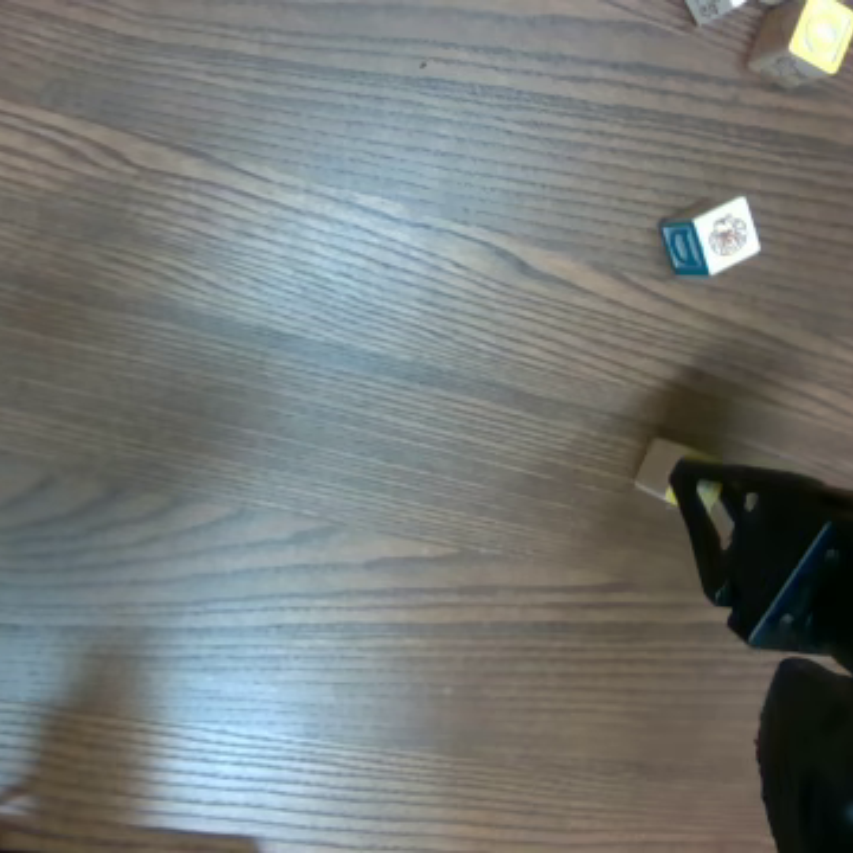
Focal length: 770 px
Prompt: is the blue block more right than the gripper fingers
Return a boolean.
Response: true

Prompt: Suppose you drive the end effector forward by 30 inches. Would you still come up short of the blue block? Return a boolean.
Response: false

